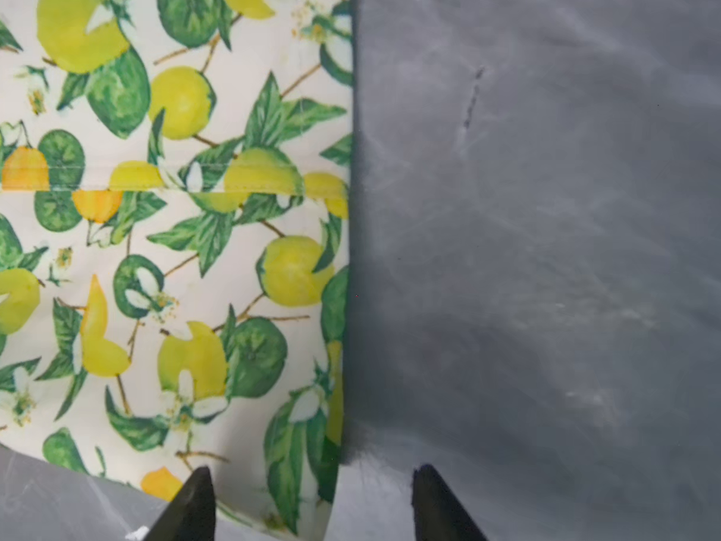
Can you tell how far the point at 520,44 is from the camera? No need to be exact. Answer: 9 cm
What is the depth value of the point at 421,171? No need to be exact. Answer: 10 cm
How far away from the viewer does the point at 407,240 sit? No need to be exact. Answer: 11 cm
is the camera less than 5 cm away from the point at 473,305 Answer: No
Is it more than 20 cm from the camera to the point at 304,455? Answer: No
